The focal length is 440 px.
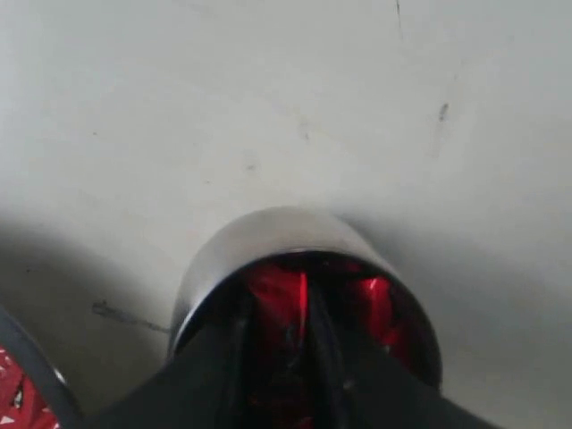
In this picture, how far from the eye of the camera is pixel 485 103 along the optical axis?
0.606 feet

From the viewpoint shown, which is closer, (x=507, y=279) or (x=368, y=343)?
(x=368, y=343)

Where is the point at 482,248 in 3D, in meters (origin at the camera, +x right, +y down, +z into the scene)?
(0.085, 0.023, 0.190)

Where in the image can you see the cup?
[269, 232]

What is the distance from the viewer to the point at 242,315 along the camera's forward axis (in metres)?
0.10

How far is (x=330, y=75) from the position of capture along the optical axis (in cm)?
17.7

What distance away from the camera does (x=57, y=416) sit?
139 mm

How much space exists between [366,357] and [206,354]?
29 millimetres

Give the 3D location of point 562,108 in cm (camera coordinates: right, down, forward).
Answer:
(11.8, -3.7, 18.8)

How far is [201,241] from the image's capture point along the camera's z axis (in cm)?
17.7

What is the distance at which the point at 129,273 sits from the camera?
175 mm

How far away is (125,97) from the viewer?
0.17m

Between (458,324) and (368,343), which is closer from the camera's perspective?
(368,343)

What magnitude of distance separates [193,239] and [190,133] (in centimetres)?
4.2

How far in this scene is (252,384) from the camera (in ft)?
0.33

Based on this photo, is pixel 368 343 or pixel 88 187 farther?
pixel 88 187

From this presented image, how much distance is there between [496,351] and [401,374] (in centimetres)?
14.6

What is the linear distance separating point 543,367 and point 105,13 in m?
0.23
